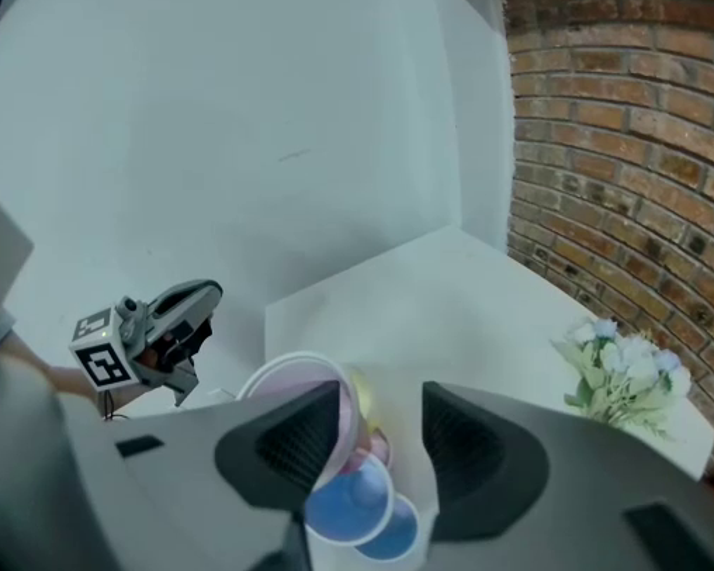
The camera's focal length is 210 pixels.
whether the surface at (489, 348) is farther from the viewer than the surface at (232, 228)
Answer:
No.
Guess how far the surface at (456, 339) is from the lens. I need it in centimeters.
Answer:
33.3 centimetres.
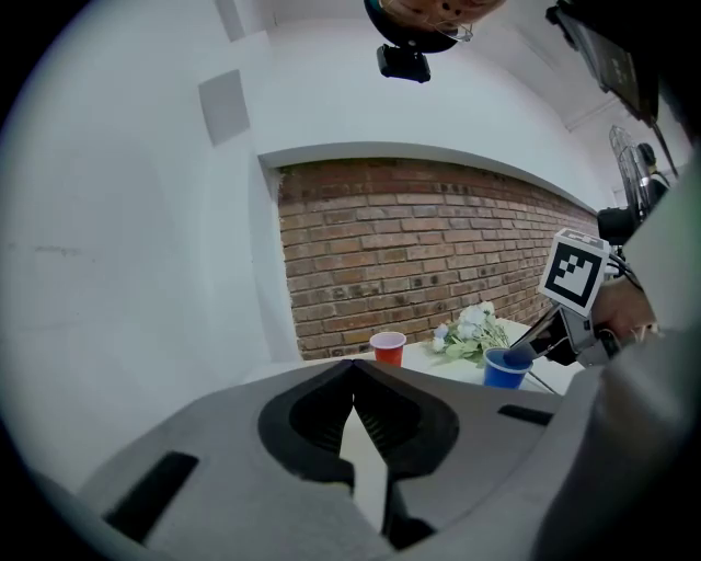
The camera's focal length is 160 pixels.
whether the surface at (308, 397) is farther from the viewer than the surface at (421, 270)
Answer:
No.
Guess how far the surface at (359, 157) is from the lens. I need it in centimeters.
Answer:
55.5 centimetres.
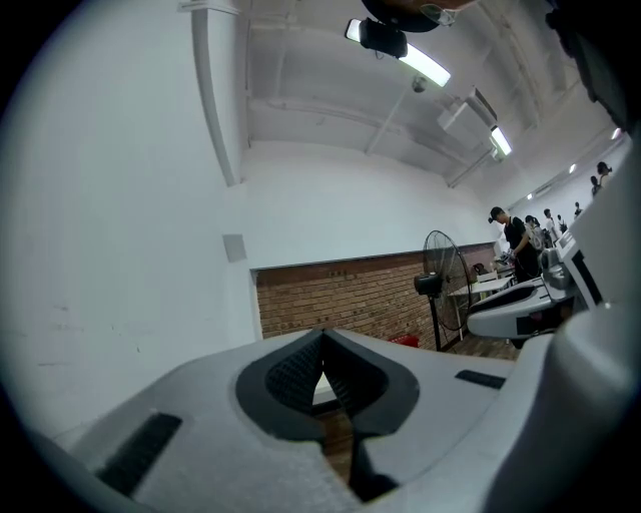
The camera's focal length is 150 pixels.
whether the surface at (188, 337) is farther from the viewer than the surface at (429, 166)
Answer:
No.
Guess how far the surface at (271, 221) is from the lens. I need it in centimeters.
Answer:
132.9 centimetres.
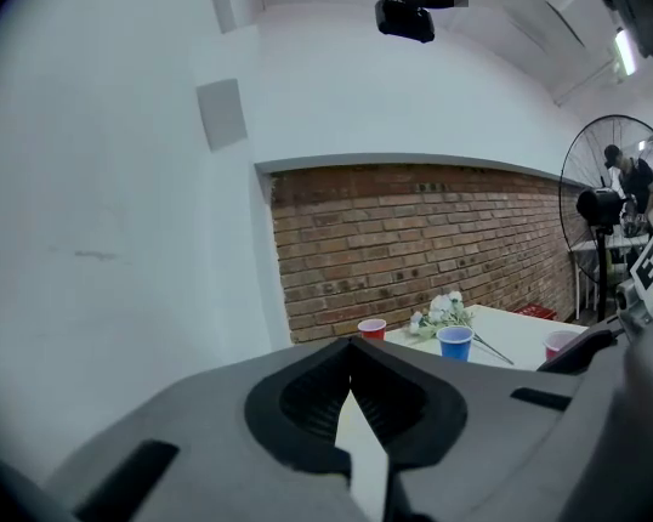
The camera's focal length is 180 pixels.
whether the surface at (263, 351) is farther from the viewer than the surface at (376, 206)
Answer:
No.
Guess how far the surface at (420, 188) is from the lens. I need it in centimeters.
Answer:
79.5 centimetres.
